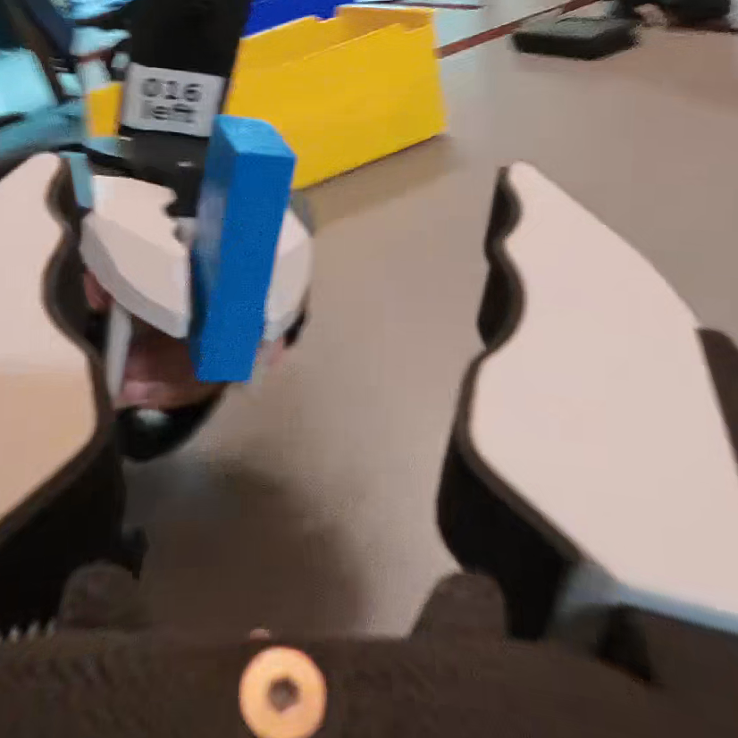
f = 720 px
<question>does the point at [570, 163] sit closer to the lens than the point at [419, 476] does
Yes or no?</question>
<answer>no</answer>
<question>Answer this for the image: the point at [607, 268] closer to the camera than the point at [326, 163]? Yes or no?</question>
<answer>yes</answer>
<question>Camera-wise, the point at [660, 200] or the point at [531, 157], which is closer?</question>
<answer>the point at [660, 200]</answer>
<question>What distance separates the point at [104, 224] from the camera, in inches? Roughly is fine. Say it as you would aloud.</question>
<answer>eight inches</answer>
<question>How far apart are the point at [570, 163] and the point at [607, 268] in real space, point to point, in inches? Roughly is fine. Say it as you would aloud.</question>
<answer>sixteen inches</answer>
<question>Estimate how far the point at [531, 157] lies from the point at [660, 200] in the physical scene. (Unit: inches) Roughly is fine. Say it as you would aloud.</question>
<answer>five inches</answer>
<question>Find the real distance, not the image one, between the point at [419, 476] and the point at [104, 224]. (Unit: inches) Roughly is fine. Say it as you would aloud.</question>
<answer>six inches</answer>
